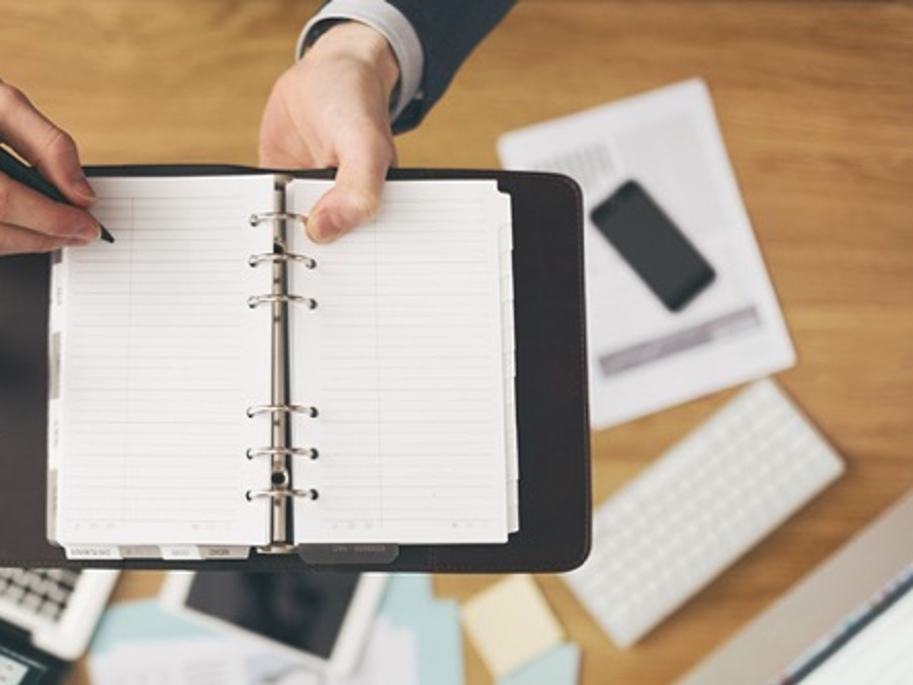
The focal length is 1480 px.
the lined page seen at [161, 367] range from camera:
27.2 inches
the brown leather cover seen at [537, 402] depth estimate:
28.0 inches
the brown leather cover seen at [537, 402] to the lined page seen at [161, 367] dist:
7.2 inches
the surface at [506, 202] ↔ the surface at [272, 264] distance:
4.6 inches
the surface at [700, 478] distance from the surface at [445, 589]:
6.8 inches
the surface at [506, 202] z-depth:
27.8 inches
